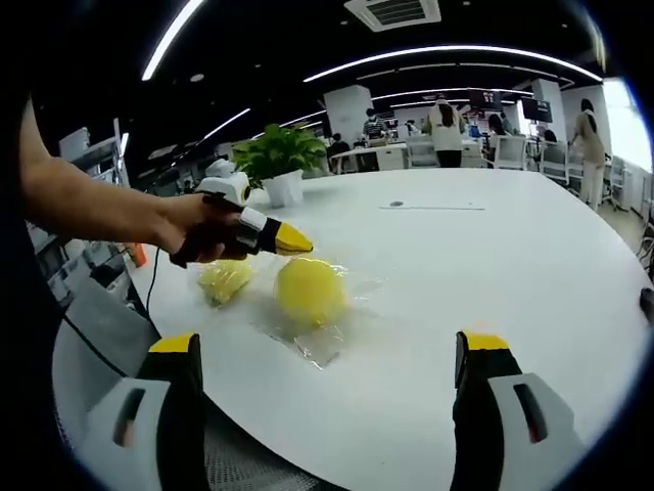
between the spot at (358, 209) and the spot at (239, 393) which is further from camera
the spot at (358, 209)

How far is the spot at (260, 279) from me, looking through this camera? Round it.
38 cm

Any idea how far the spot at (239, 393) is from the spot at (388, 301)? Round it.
21 cm

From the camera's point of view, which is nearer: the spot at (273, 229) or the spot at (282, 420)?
the spot at (282, 420)

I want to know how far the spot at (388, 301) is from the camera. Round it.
26 cm

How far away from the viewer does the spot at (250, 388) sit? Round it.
18 cm

